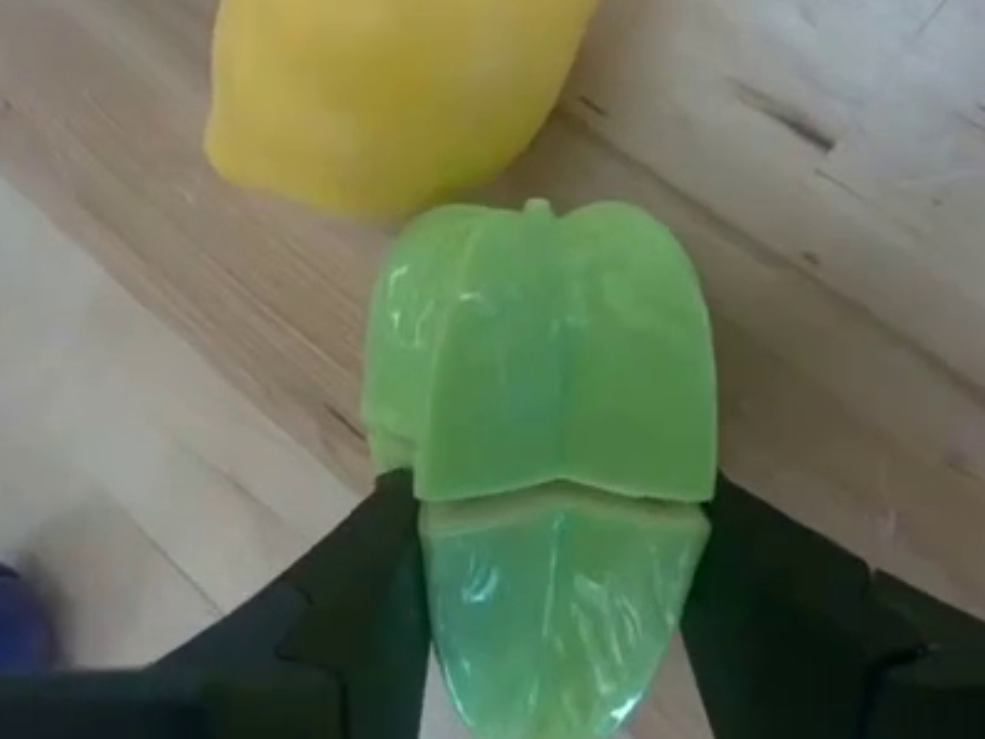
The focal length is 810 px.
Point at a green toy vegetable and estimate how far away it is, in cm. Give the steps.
Location: (538, 344)
Edges: (414, 471), (715, 471)
Size in the image = 715 - 414 = 301 px
Actual size ~ 3.3 cm
Distance from the camera = focal length * actual size / size in the image = 810 * 3.3 / 301 = 8.9 cm
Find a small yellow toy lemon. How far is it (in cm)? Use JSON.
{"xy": [406, 11], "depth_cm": 9.4}
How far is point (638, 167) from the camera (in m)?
0.12
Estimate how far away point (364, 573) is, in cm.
7.5
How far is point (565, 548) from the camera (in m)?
0.09
